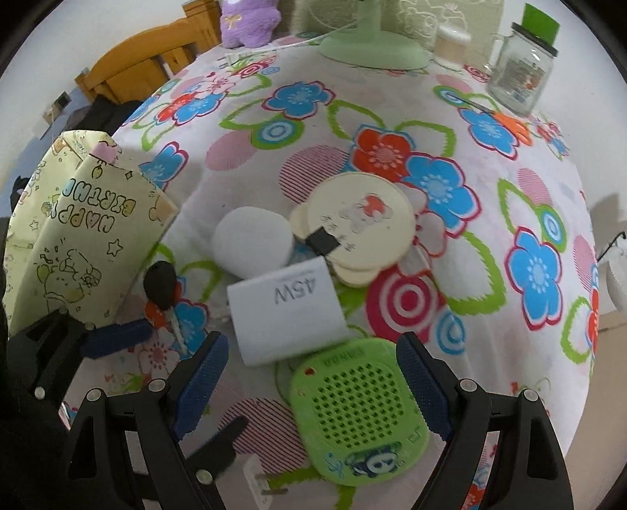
Measured from the camera, the white charger near (283, 313) is twelve centimetres away.
Between point (479, 126) and the green perforated case near (355, 414), the one that lies farther from the camera is point (479, 126).
Between point (339, 113) and point (256, 205), the one closer to the camera is point (256, 205).
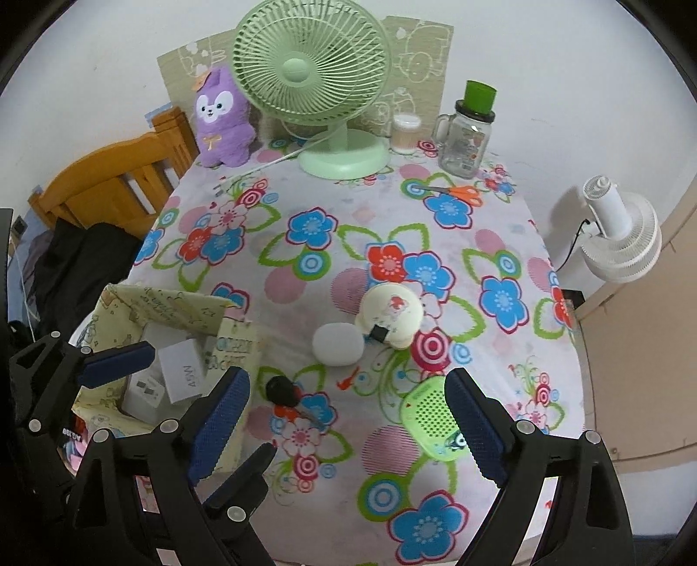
Measured from the camera, the green desk fan near (310, 71) is twenty-three centimetres away.
Between the green speaker near (431, 412) and the floral tablecloth near (314, 269), the one that lies farther from the camera is the floral tablecloth.
Between the white oval case near (337, 345) and the purple plush toy near (223, 119), the one closer to the camera is the white oval case.
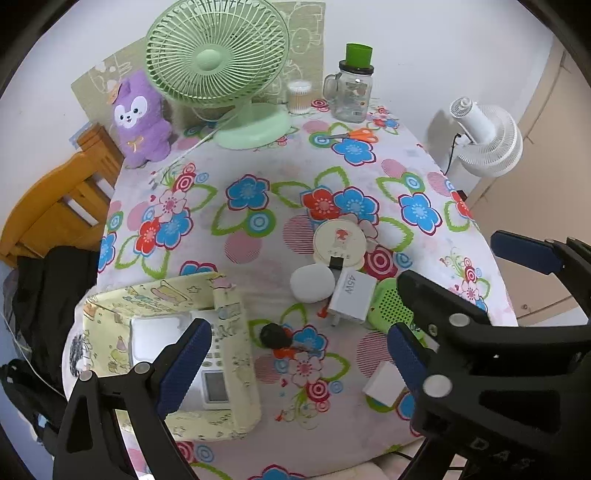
Measured from the camera, the yellow fabric box near (225, 307) is nineteen centimetres away.
Between the white oval case near (312, 283) and the white remote near (214, 386), the one that lies farther from the camera is the white oval case.
Between the cream round disc near (340, 240) and point (447, 298), the one closer to the camera is point (447, 298).
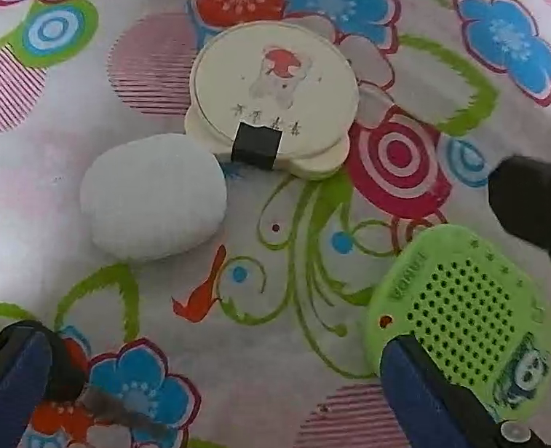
Measured from the camera, point (144, 231) is fifteen centimetres away.
Between point (307, 353) and point (429, 362), the one that lies farther from the camera is point (307, 353).
Between point (308, 35) and point (463, 358), the one closer to the camera is point (463, 358).
